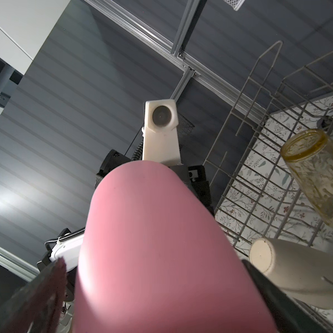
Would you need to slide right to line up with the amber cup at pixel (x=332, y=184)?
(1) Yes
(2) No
(1)
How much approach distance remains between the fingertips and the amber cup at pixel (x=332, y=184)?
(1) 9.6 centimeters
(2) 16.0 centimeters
(2)
